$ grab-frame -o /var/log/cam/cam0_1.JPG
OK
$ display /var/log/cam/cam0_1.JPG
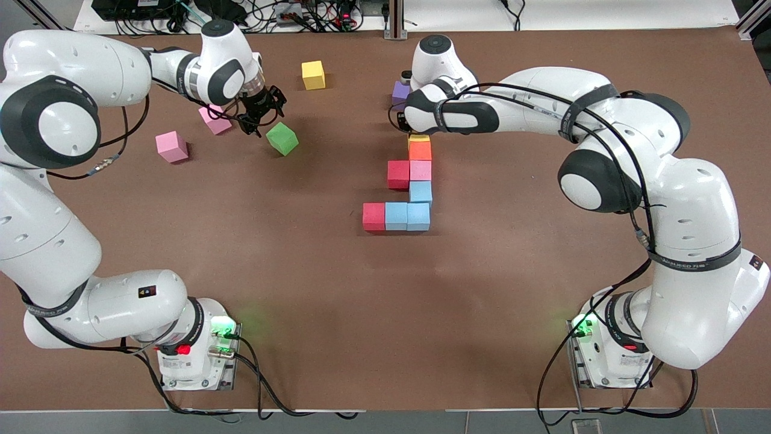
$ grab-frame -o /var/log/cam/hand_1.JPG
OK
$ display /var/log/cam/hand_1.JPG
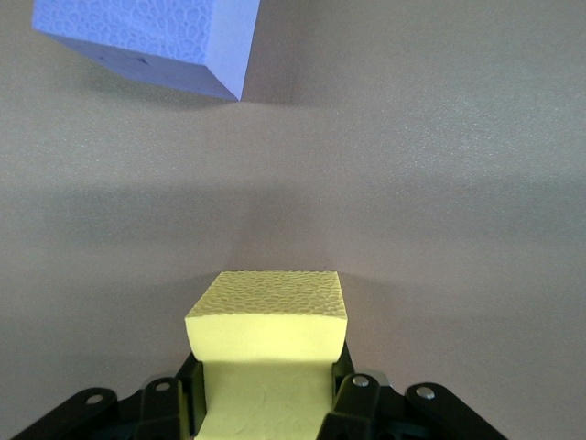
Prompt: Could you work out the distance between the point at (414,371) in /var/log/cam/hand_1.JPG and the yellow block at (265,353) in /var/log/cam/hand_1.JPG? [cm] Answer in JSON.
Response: {"result_cm": 10.4}

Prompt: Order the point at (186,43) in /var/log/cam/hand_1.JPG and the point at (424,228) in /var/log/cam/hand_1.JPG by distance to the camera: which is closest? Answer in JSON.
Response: {"result": "point at (186,43) in /var/log/cam/hand_1.JPG"}

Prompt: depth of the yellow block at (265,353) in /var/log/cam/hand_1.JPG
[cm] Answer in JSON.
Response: {"result_cm": 12.5}

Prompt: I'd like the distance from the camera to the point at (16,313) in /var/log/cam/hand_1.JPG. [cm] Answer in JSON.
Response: {"result_cm": 19.5}

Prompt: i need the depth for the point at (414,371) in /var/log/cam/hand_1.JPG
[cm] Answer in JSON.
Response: {"result_cm": 18.9}

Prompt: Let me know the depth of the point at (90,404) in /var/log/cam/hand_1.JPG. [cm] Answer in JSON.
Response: {"result_cm": 10.3}

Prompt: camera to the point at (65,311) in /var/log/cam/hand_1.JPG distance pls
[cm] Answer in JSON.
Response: {"result_cm": 19.3}

